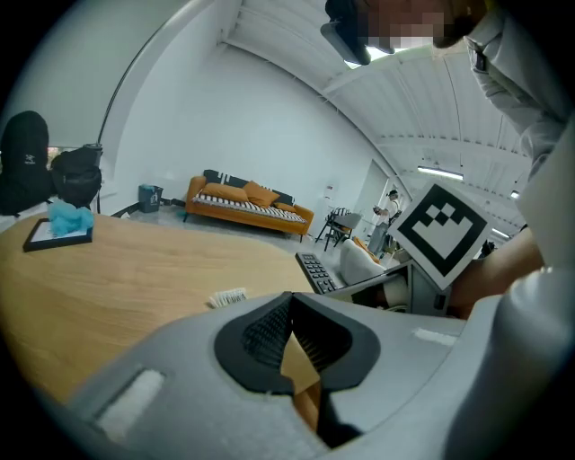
How far does the spot at pixel column 267, row 192 sit from the spot at pixel column 306, row 297? Measure in feet. Digits only. 6.4
depth from camera for the spot at pixel column 402, row 297
Measure in feet. Digits only. 0.3
Depth difference? the spot at pixel column 294, row 167 vs. the spot at pixel column 212, row 163. Measure in feet. Digits only. 1.8
How far is the spot at pixel column 402, row 297 to the spot at pixel column 317, row 287? Measure in feet. Digits only. 0.3
Has the spot at pixel column 267, row 192 got more than 11 feet of space between it and the camera? no
How far are the spot at pixel column 212, row 163 and the spot at pixel column 309, row 176 from each other? Measure in feet. Digits only. 5.6
Let me know the depth of the spot at pixel column 317, row 287. Measure in feet. Digits only. 0.6
What's nearer the camera in this picture, the spot at pixel column 306, row 297 or the spot at pixel column 309, row 176? spot at pixel column 306, row 297
